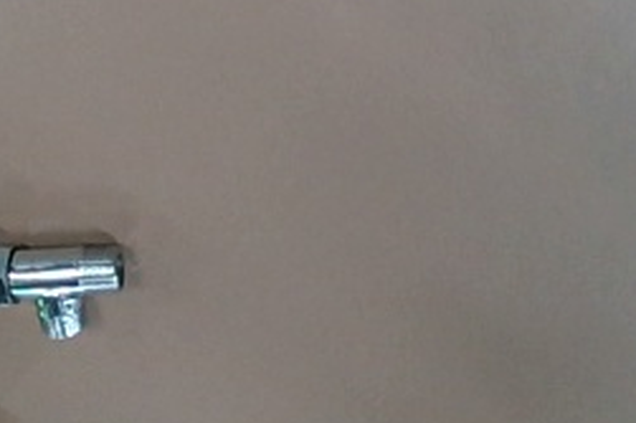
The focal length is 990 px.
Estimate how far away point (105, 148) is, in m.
0.388
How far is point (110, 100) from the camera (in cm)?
37.9
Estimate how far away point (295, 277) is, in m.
0.403
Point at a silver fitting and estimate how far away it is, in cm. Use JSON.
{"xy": [51, 279], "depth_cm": 39.3}
